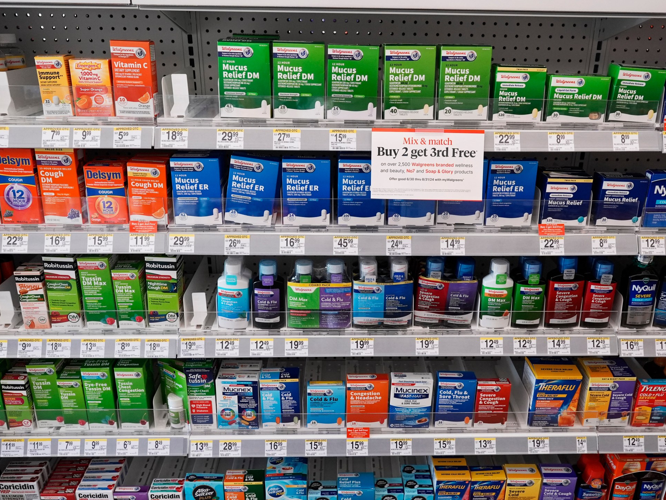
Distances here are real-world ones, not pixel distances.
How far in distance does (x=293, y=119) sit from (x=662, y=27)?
1.68m

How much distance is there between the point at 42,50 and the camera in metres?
2.49

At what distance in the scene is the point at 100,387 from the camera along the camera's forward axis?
7.88 feet

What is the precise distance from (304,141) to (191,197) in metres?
0.50

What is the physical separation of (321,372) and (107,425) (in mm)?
934

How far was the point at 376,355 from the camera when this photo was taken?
7.37 ft

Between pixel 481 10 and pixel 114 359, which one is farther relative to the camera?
pixel 114 359

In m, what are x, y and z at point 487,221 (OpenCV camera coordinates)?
(0.61, -0.11, 2.15)

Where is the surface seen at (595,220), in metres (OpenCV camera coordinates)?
(1.04, -0.12, 2.14)

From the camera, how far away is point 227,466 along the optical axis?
277 centimetres

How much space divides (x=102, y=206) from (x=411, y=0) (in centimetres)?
137

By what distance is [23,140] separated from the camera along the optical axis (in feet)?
6.86

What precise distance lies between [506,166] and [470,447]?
1.19 meters

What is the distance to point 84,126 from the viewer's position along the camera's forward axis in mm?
2080

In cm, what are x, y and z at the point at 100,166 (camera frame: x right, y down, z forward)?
(-87, -31, 216)

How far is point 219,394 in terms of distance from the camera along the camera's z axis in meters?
2.38

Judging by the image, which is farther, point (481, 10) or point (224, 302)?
point (224, 302)

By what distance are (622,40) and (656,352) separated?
135 centimetres

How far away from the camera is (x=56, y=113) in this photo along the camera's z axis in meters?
2.12

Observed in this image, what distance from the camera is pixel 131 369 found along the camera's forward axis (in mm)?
2378
